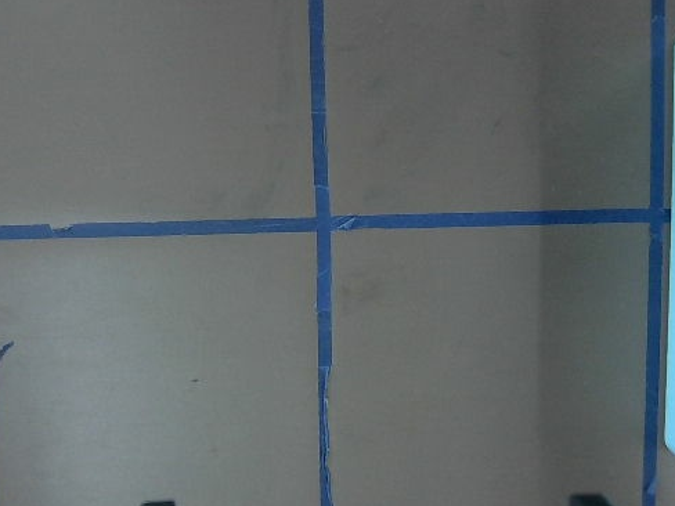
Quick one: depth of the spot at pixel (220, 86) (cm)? Around 45 cm
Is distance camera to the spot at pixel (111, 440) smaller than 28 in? Yes
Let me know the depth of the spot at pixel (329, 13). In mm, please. Around 448 mm
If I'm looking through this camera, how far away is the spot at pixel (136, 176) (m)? Around 0.45 m
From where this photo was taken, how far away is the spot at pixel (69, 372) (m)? Around 0.45 m
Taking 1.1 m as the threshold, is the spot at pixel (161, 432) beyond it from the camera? No
